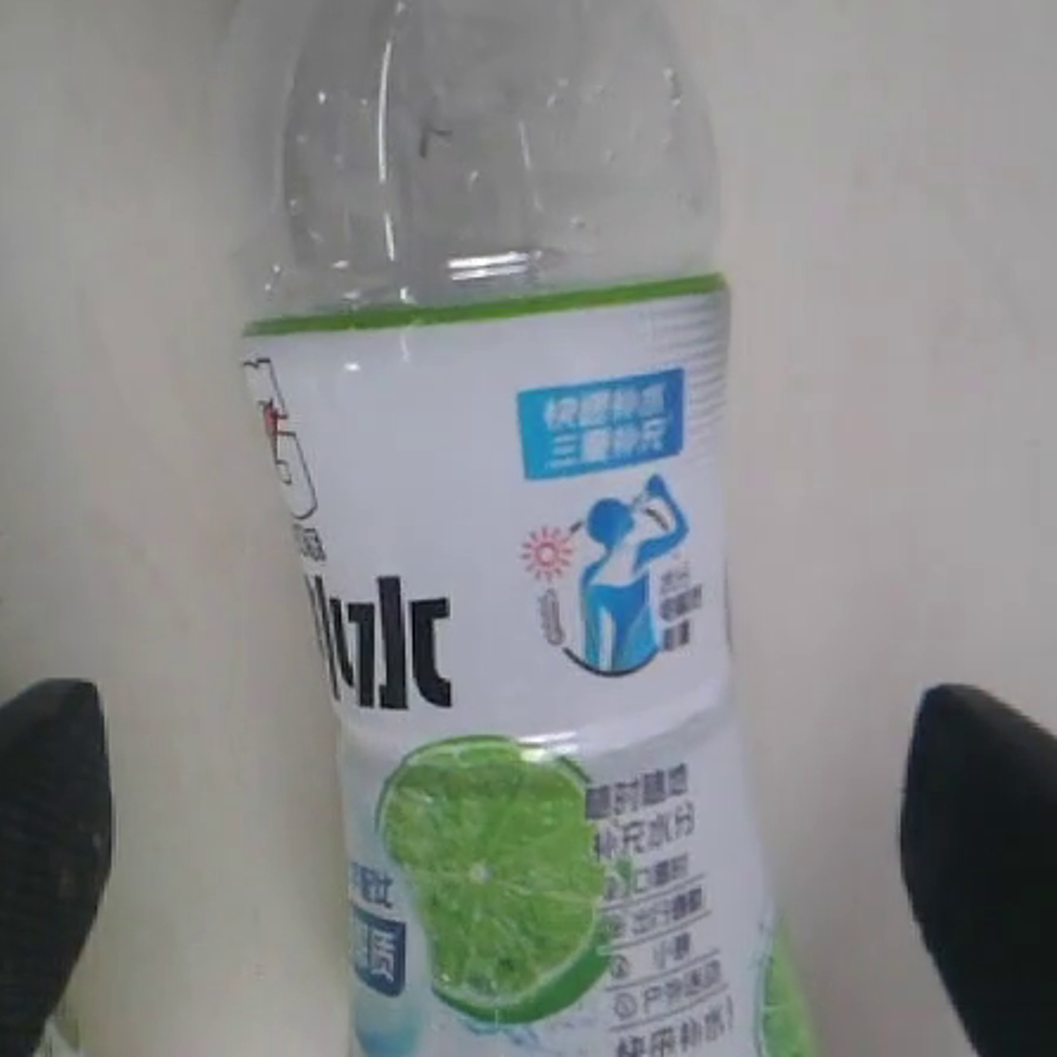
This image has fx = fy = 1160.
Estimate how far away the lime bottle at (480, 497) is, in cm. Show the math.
Real size ≈ 5.5 cm
Edges: (292, 518), (720, 472)
Size in pixels = sqrt((720 - 292)^2 + (518 - 472)^2) = 430 px
Depth = focal length * real size / size in pixels = 1160 * 5.5 / 430 = 14.8 cm
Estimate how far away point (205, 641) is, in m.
0.201
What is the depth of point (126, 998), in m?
0.203
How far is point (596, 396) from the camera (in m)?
0.133
